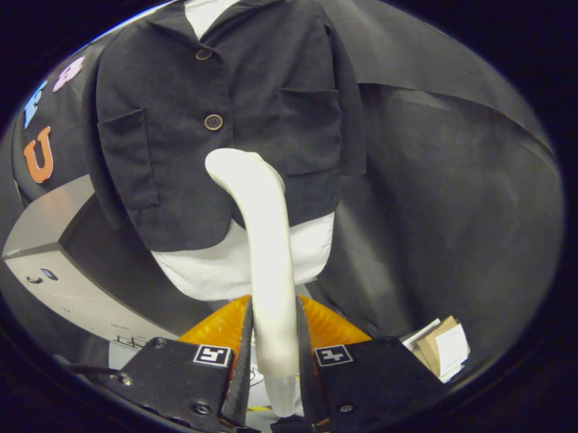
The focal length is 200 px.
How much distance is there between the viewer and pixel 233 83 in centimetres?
18.4

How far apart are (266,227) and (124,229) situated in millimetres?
346

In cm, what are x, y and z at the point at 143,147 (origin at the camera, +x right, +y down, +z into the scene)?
(-17.8, -10.0, 17.6)

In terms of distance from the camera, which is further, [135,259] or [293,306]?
[135,259]

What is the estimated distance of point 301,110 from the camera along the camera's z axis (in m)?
0.230

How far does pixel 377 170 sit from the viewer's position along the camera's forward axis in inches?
22.04

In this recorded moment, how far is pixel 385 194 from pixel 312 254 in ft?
1.266

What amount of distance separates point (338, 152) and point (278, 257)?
0.230 metres

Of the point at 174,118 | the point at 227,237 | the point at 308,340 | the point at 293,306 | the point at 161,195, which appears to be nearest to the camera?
the point at 308,340

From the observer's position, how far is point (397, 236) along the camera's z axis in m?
0.599

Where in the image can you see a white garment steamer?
[264,240]

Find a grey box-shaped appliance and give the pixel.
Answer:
(67, 282)

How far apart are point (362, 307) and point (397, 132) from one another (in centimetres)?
99.0

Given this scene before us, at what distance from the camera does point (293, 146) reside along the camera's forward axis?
0.838ft

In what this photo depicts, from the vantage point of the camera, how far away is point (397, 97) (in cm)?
36.2

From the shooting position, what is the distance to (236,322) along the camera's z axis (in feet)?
0.315

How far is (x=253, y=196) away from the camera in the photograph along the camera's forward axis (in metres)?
0.149

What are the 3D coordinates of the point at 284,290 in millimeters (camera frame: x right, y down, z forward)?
(-3, 56, 120)

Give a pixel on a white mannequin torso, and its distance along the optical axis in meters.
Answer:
(224, 271), 0.308 meters

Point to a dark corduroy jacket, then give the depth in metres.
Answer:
(224, 120), 0.202 metres

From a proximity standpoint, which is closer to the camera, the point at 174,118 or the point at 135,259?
the point at 174,118
